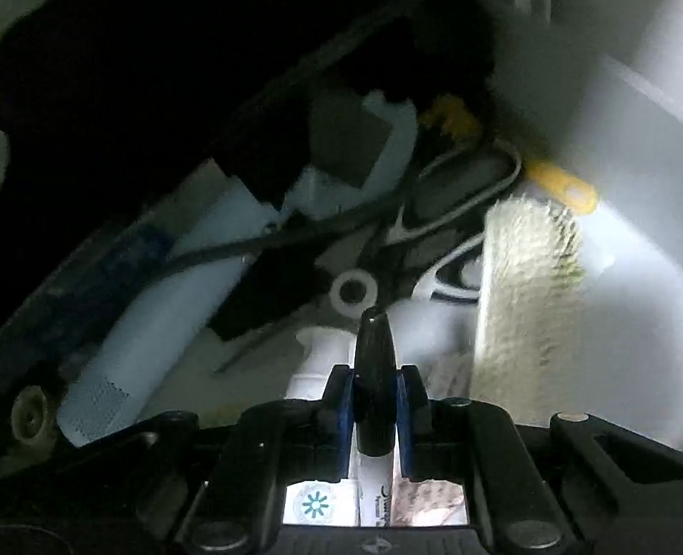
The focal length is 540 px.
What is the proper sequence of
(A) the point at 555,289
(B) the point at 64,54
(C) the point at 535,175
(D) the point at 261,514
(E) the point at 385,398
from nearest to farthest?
(D) the point at 261,514, (E) the point at 385,398, (B) the point at 64,54, (A) the point at 555,289, (C) the point at 535,175

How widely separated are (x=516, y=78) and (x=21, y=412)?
1.117ft

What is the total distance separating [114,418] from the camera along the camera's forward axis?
260 millimetres

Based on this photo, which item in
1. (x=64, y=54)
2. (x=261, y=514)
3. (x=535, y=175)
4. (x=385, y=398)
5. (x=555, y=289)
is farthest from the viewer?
(x=535, y=175)

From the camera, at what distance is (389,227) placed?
272 mm

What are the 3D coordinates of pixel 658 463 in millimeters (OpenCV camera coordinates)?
(51, 31, 72)

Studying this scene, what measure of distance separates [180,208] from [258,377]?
94 mm

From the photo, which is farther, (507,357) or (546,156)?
(546,156)

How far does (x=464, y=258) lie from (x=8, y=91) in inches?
8.81

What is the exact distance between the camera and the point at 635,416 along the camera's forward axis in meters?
0.217

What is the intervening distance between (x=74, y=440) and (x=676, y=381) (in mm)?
308

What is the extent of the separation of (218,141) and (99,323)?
160mm

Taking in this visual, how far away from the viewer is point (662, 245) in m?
0.236

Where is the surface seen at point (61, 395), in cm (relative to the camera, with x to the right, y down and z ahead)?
(-16.8, 7.2, 28.2)

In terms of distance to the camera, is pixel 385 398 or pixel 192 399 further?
pixel 192 399

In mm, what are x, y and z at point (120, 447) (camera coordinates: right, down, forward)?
(-38, 29, 82)

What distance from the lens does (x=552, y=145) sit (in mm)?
259

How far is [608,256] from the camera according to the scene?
0.248 meters

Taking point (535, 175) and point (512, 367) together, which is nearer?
point (512, 367)

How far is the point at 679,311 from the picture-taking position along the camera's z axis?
0.745 ft

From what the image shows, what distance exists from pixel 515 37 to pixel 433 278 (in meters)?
0.123

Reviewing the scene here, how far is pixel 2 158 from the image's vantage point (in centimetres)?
16.2

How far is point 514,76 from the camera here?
0.240m
